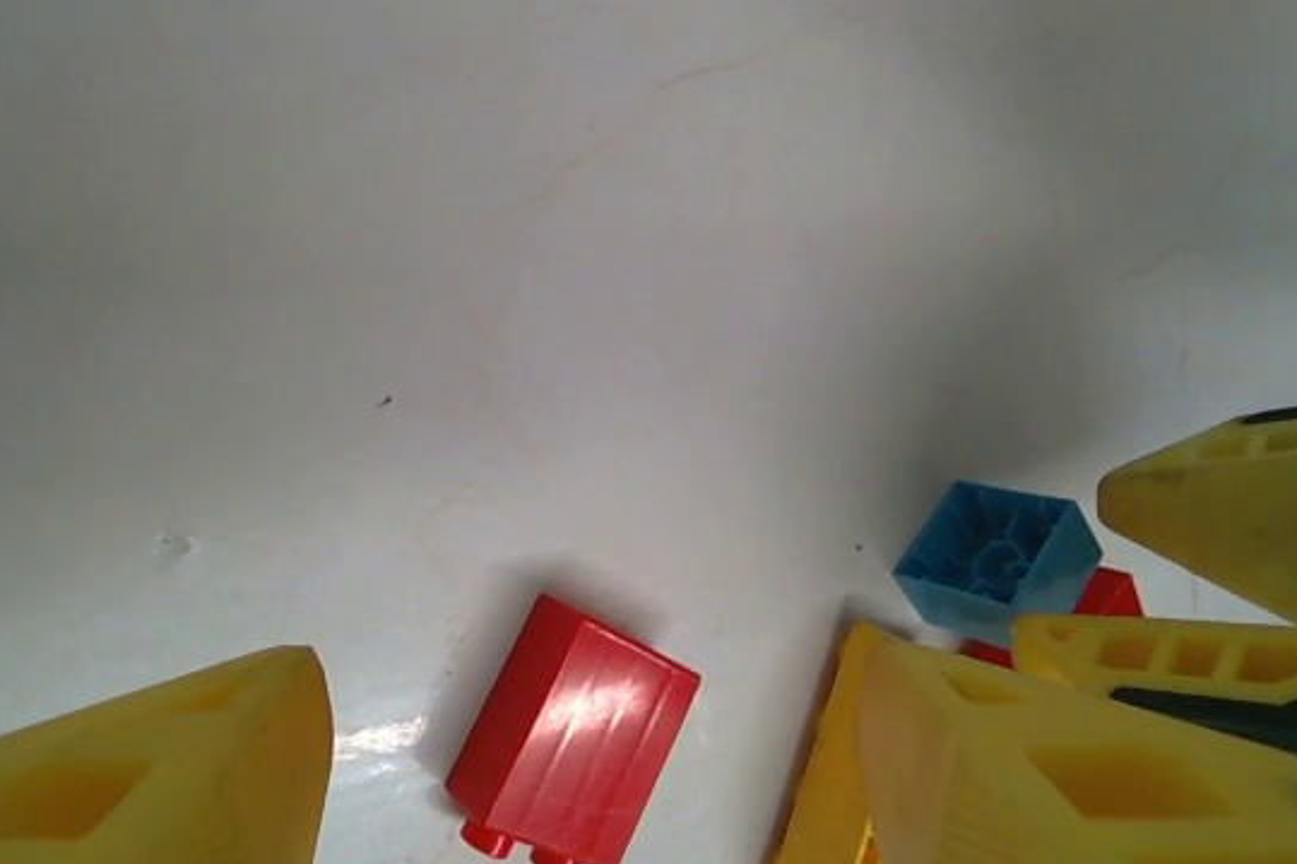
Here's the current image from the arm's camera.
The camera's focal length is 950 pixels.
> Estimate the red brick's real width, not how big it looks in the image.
approximately 3.5 cm
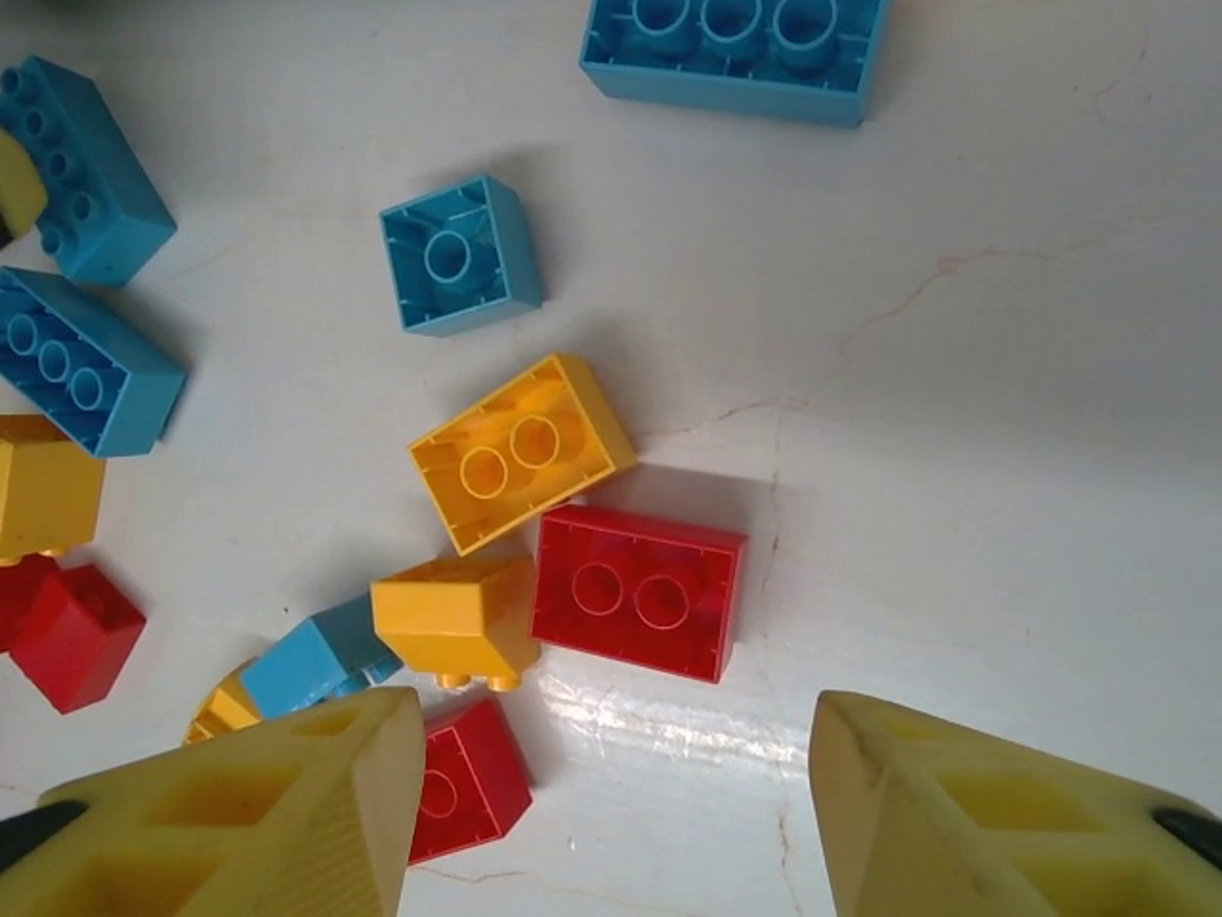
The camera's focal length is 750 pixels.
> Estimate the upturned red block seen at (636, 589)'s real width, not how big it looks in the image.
approximately 4.8 cm
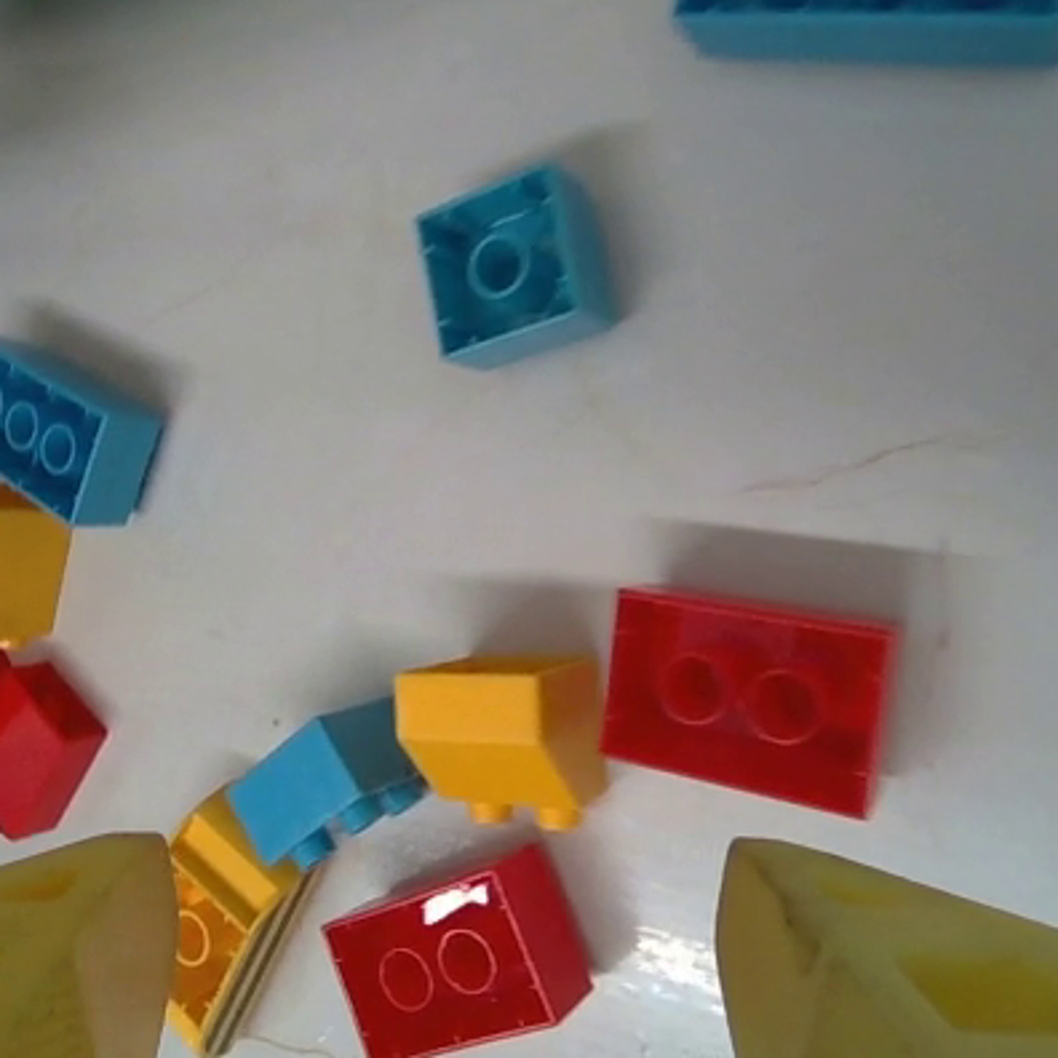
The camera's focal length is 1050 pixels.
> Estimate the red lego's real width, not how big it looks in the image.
approximately 3.2 cm
